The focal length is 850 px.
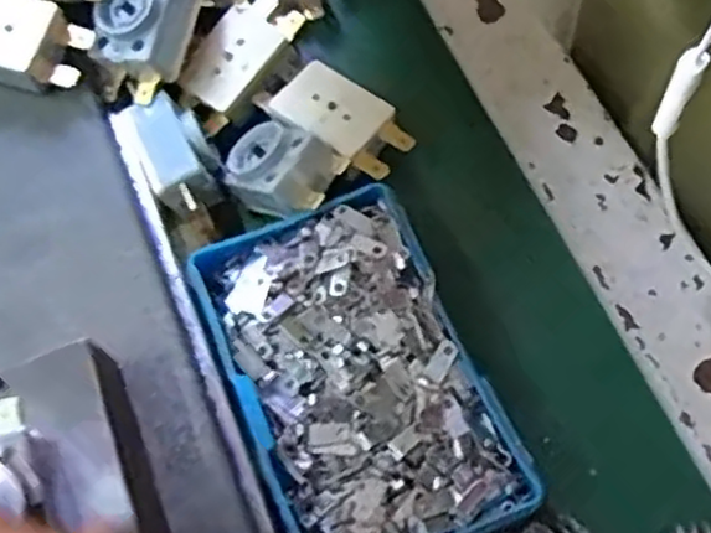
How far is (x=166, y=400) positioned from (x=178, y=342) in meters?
0.018

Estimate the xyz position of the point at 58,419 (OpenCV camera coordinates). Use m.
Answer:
(-0.078, 0.040, 0.232)

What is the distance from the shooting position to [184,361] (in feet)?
0.856

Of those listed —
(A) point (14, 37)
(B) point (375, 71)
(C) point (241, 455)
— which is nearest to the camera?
(C) point (241, 455)

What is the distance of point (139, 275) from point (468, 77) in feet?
0.474

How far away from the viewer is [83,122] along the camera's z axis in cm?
29.5

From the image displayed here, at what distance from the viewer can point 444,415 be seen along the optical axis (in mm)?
260

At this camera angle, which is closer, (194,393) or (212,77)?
(194,393)

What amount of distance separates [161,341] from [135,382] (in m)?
0.014

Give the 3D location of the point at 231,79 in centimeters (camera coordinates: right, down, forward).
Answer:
(-4.5, -6.9, 31.1)

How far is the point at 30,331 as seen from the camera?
0.268 meters

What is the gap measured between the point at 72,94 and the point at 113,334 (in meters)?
0.089

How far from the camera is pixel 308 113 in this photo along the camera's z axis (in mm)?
300

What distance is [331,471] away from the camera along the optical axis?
0.255m

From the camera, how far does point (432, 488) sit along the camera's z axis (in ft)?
0.825

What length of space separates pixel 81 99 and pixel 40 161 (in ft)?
0.084

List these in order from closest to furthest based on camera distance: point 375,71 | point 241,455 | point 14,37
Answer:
point 241,455 → point 14,37 → point 375,71

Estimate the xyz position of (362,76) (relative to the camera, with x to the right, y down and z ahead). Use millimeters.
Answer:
(3, -75, 330)

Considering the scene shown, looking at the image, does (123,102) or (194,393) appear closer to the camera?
(194,393)

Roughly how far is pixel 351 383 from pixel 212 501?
53mm

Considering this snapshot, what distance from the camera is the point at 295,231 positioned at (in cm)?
28.2

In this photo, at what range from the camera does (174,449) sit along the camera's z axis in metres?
0.251

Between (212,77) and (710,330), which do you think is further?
(212,77)
